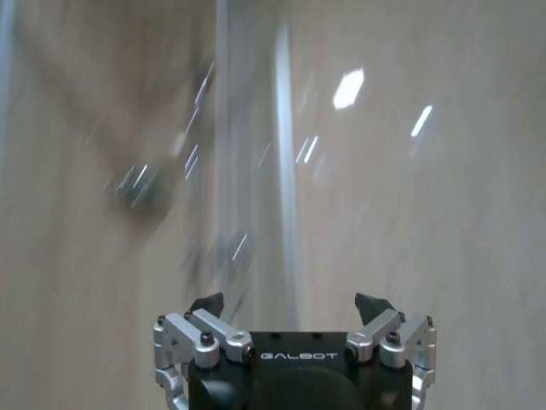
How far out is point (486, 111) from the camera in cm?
95.0

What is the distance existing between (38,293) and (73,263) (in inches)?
5.91

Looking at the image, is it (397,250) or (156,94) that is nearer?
(397,250)

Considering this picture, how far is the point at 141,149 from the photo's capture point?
1531mm

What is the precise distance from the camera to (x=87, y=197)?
1.244 m

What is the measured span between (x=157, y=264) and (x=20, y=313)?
524 millimetres

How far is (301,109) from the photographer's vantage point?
1.211 meters

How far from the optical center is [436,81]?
40.32 inches

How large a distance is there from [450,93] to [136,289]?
5.094 ft

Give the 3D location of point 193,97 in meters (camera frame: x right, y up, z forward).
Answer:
(-0.415, 0.427, 1.402)

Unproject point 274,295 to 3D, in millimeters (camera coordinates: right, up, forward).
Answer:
(-3, -259, 1128)

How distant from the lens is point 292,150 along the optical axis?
1197 millimetres

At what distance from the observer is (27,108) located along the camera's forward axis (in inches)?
40.96

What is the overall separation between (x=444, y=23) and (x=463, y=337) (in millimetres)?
851

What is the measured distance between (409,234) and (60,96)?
4.797 feet

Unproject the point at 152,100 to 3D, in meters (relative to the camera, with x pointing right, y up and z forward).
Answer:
(-0.686, 0.460, 1.541)

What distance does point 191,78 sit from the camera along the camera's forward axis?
1.413m

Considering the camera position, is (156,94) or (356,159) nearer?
(356,159)

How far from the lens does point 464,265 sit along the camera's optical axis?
932 mm

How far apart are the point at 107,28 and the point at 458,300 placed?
177.7 cm
